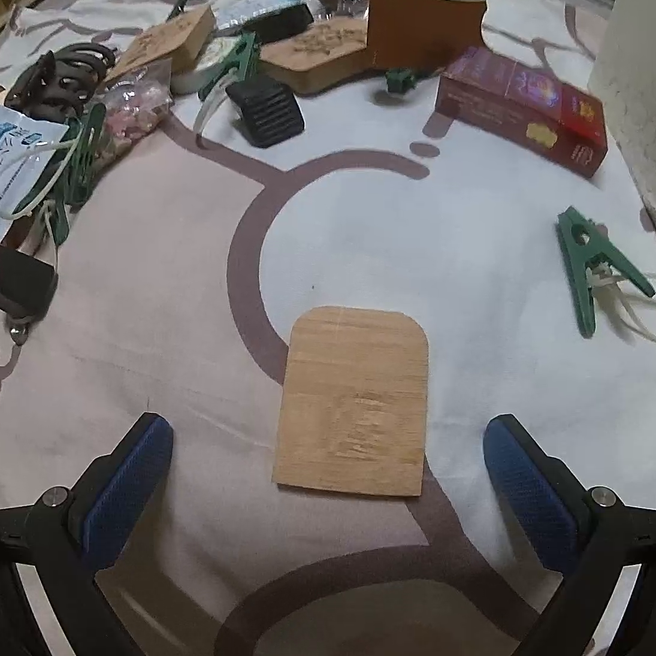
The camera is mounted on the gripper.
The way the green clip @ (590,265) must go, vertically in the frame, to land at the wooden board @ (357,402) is down.
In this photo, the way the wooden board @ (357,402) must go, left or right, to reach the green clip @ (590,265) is right.
